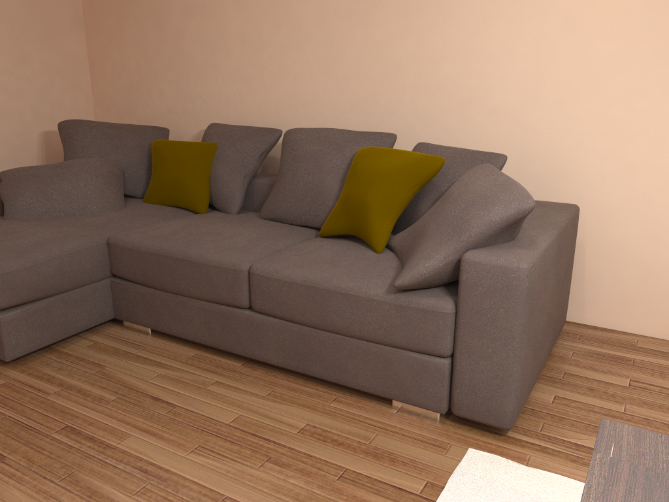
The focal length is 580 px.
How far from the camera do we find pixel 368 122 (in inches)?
152

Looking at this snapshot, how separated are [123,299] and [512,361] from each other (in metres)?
2.18

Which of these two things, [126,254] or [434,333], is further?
[126,254]

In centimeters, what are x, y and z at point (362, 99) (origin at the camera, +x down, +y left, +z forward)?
(-100, -19, 383)

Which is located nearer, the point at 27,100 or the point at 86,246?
the point at 86,246

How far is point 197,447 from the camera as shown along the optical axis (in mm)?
2280

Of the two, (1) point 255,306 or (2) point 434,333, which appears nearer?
(2) point 434,333

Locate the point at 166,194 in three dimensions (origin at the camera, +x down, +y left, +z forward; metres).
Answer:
(-0.38, 1.12, 3.87)

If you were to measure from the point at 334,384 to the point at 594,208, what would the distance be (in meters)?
1.78

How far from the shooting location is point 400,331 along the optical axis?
241 centimetres

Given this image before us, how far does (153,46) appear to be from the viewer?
4632 mm

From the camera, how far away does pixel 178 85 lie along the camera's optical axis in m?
4.61

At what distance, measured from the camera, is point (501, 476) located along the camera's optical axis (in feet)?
6.89

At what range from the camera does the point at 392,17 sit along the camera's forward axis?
3.59 meters

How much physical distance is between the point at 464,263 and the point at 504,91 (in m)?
1.59

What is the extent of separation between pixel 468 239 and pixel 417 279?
0.25m

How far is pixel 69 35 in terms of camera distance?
4.87 metres

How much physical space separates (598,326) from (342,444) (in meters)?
1.92

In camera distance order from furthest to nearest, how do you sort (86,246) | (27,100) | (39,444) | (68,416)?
1. (27,100)
2. (86,246)
3. (68,416)
4. (39,444)

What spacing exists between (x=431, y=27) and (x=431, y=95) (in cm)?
40

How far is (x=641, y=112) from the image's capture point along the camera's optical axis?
3.04 m

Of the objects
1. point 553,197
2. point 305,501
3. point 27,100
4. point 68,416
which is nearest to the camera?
point 305,501

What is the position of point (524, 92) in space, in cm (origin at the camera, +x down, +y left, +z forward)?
(-91, -109, 331)
